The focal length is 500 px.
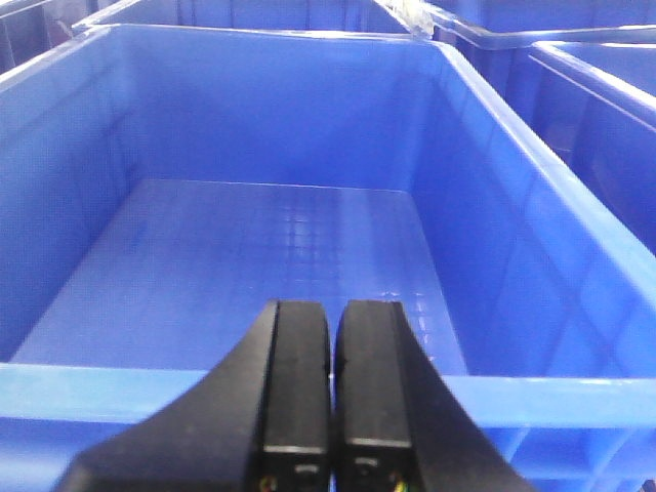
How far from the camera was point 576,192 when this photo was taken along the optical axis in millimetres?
233

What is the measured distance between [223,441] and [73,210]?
1.222 ft

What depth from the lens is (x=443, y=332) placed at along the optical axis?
1.191ft

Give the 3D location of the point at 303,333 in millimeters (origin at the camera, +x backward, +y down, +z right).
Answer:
(-103, 22, -2)

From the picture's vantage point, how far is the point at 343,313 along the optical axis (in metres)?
0.106

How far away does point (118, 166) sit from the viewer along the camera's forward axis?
46.8 centimetres

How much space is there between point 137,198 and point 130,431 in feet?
1.512

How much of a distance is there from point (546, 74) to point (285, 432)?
1.764ft

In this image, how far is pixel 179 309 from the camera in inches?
14.67

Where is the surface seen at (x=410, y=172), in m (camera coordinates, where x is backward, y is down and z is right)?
(-0.518, -0.052, 0.096)

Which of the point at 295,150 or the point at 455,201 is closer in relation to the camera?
the point at 455,201

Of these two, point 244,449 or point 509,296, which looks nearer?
point 244,449

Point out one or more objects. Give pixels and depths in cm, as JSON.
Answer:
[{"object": "empty blue crate", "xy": [256, 256], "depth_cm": 43.6}]

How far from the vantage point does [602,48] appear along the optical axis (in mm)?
541

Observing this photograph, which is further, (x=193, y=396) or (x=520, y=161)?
(x=520, y=161)

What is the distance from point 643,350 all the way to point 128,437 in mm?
174

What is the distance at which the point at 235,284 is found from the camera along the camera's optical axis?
402mm

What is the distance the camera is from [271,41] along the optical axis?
18.66 inches
